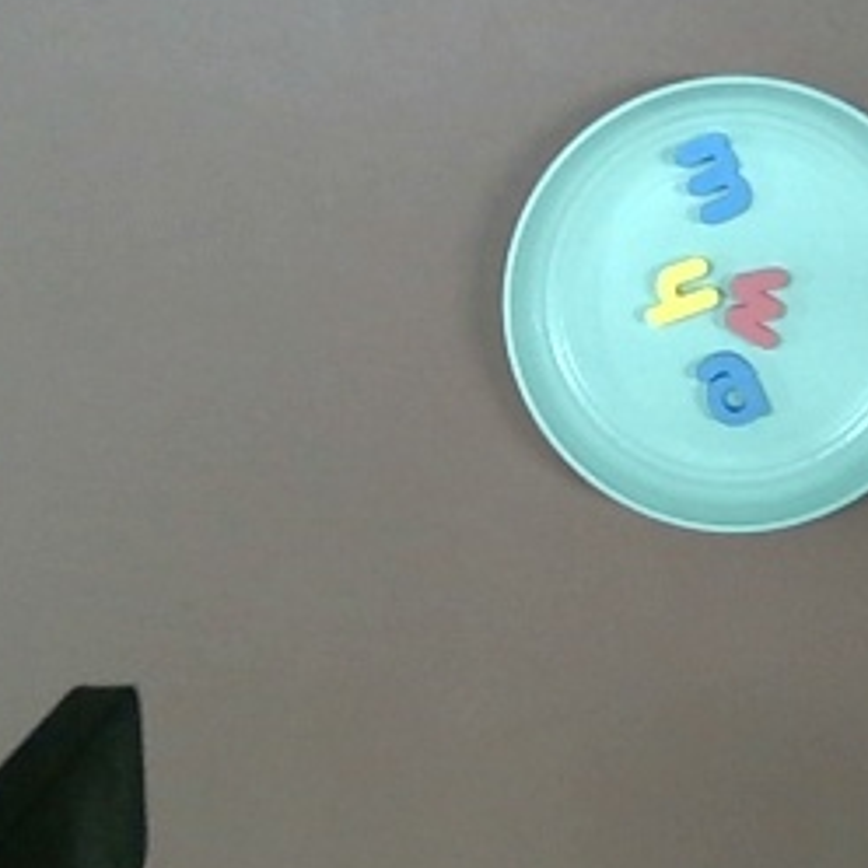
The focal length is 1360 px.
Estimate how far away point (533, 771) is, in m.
0.643
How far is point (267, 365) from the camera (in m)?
0.626
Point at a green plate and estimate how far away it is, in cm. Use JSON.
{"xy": [754, 404], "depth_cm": 60.9}
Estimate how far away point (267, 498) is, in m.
0.634
